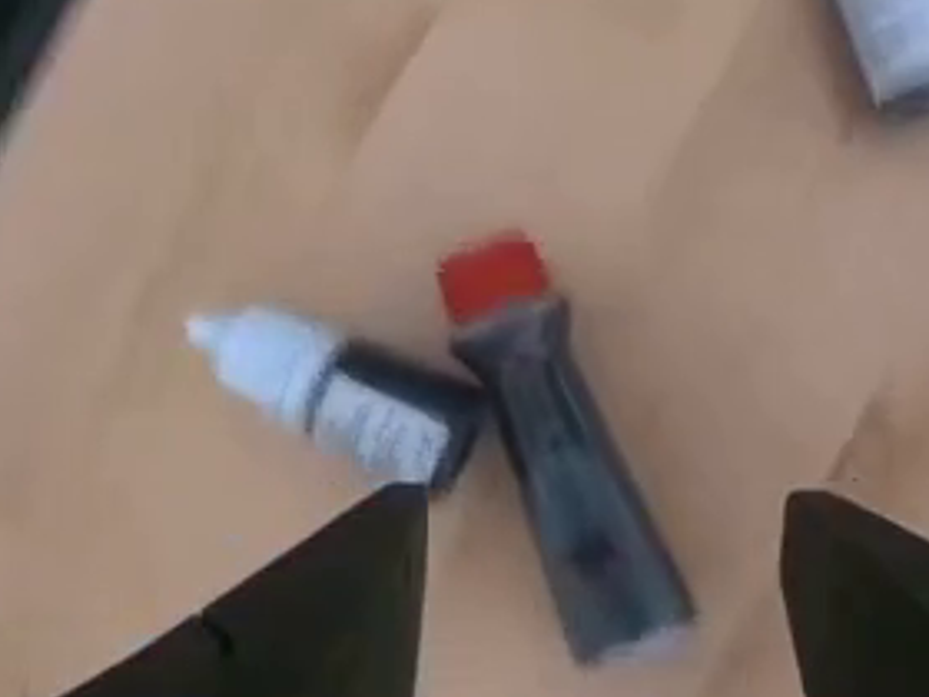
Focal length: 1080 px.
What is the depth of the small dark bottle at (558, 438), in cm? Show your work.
Physical span ≈ 6.6 cm
Edge pixels: (482, 243), (642, 654)
Apparent span = √((642 - 482)² + (654 - 243)²) = 441 px
Depth = focal length · physical span / apparent span = 1080 · 6.6 / 441 = 16.2 cm
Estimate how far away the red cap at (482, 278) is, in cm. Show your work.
Physical span ≈ 1.6 cm
Edge pixels: (444, 293), (540, 257)
Apparent span = √((540 - 444)² + (293 - 257)²) = 103 px
Depth = focal length · physical span / apparent span = 1080 · 1.6 / 103 = 16.8 cm
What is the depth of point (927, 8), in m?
0.15
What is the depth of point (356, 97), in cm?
17.8
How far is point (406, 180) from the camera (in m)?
0.18
